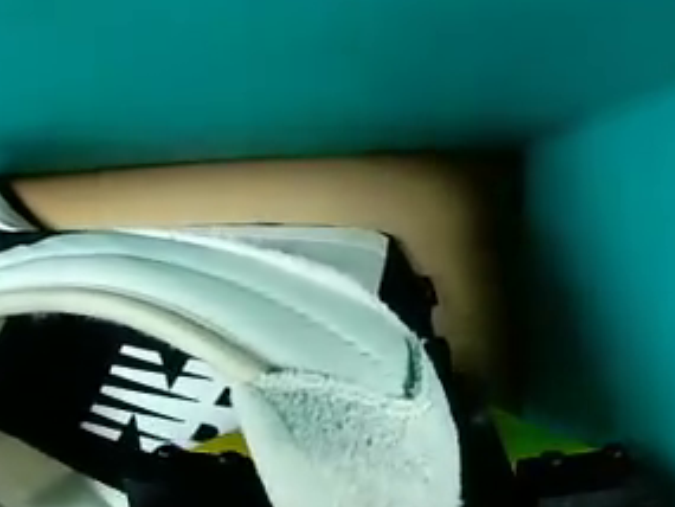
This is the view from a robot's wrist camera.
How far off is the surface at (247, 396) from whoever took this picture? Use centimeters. 7.3cm
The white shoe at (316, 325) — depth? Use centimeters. 8.6cm
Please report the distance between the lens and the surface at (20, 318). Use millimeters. 100mm
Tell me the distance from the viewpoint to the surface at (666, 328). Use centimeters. 7.2cm
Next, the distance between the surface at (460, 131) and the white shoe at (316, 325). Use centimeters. 6.2cm
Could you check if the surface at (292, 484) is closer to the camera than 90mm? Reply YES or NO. YES
